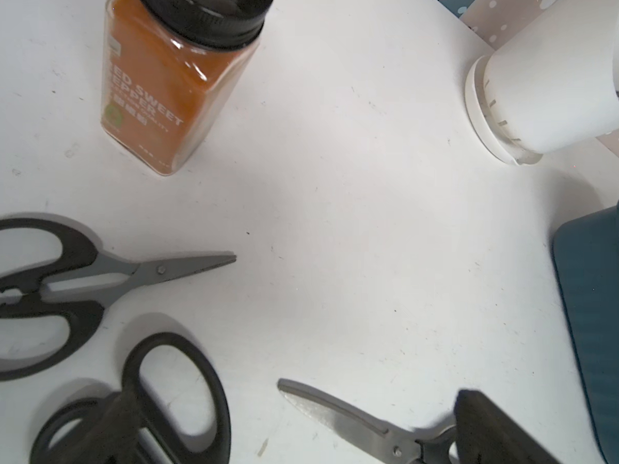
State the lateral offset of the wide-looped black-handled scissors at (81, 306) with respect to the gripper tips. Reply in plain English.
9.3 centimetres to the left, more or less.
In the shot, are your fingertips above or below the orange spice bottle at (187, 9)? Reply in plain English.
In the shot, the fingertips are below the orange spice bottle at (187, 9).
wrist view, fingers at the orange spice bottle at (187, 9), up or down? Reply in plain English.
It's up.
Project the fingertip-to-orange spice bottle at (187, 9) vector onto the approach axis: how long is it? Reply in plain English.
5.1 centimetres or so.
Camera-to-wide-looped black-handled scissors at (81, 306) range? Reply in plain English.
The wide-looped black-handled scissors at (81, 306) sit about 14.9 centimetres away.
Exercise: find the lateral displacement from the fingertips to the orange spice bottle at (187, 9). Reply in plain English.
Looks like 3.2 centimetres to the left.
